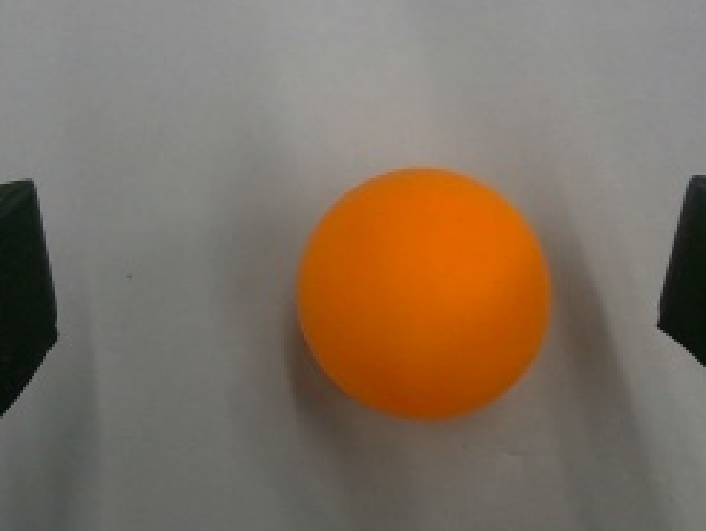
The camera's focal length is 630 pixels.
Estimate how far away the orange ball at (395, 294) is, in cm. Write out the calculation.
Physical span ≈ 3.8 cm
Endpoints: (299, 294), (549, 294)
Apparent span = 549 − 299 = 250 px
Distance = focal length × physical span / apparent span = 630 × 3.8 / 250 = 9.6 cm
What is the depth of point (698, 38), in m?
0.13
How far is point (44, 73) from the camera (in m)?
0.14
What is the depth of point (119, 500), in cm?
11.9
